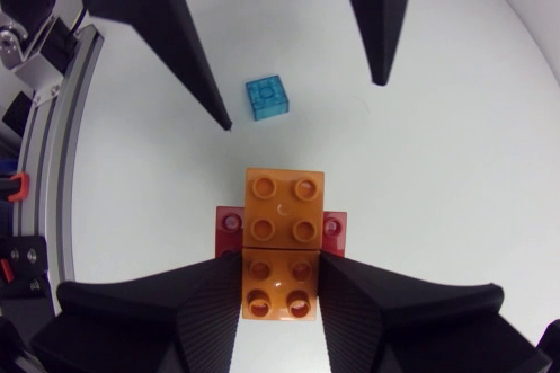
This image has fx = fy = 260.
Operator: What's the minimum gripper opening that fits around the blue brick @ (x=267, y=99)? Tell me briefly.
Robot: Width-wise, the blue brick @ (x=267, y=99) comes in at 3.1 cm.
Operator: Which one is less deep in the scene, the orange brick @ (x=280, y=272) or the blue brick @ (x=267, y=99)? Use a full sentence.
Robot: Of the two, the orange brick @ (x=280, y=272) and the blue brick @ (x=267, y=99), the one nearest the camera is the orange brick.
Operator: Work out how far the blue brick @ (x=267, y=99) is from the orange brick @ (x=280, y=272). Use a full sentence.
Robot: The Euclidean distance from the blue brick @ (x=267, y=99) to the orange brick @ (x=280, y=272) measures 15.4 cm.
